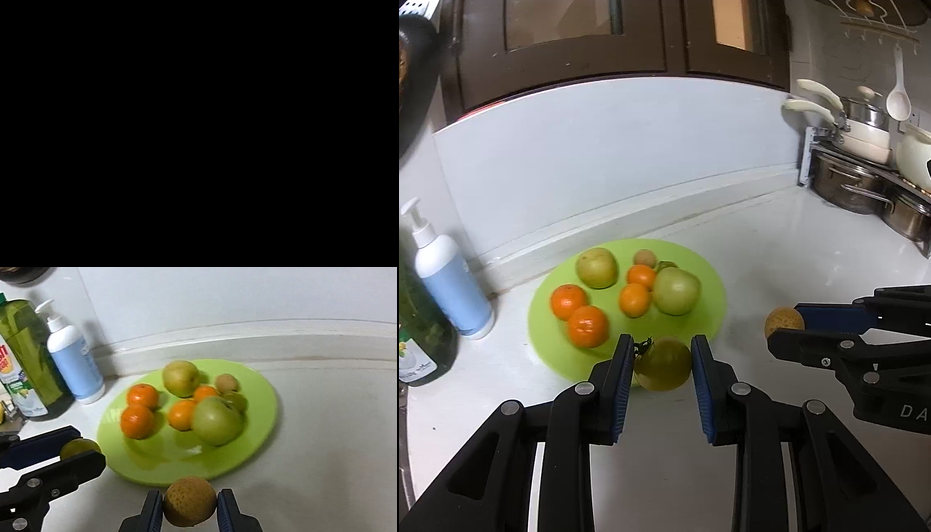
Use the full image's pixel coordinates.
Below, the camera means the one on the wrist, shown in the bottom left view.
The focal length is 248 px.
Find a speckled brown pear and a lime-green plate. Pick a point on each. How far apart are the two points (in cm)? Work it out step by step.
Speckled brown pear: at (190, 501), depth: about 11.4 cm
Lime-green plate: at (262, 395), depth: about 28.2 cm
Difference in the image plane: about 11.4 cm
Depth difference = 28.2 - 11.4 = 16.8 cm
Total distance = sqrt(difference in the image plane^2 + depth difference^2) = sqrt(11.4^2 + 16.8^2) = 20.3 cm
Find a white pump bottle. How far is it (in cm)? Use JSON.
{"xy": [76, 360], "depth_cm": 34.3}
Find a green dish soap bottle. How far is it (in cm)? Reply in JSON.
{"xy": [26, 363], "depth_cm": 32.0}
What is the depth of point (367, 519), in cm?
16.3
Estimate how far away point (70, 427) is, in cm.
15.9
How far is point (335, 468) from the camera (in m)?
0.209
